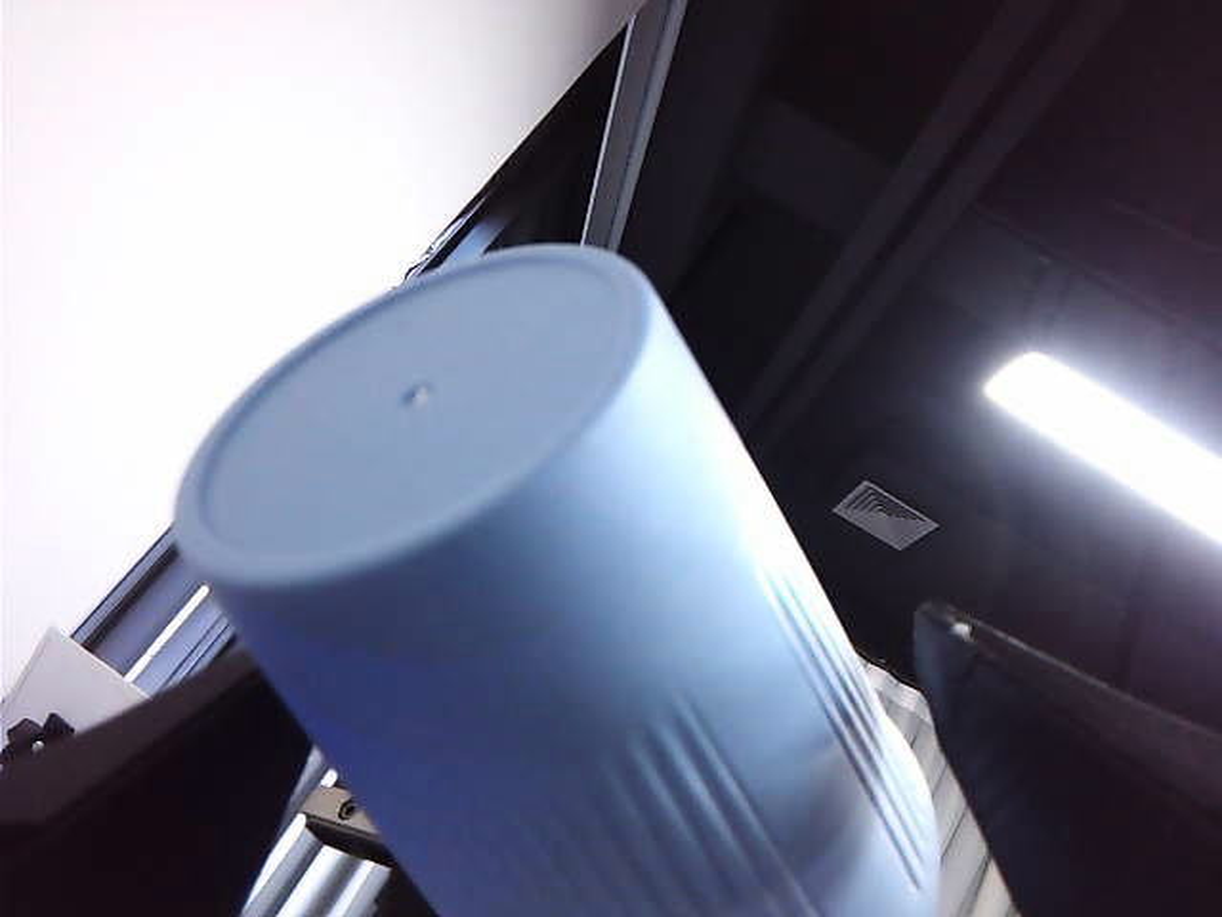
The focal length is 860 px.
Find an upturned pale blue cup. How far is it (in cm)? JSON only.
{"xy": [518, 572], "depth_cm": 8.2}
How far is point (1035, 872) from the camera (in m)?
0.091
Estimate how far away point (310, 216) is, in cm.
118.7
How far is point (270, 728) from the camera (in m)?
0.099
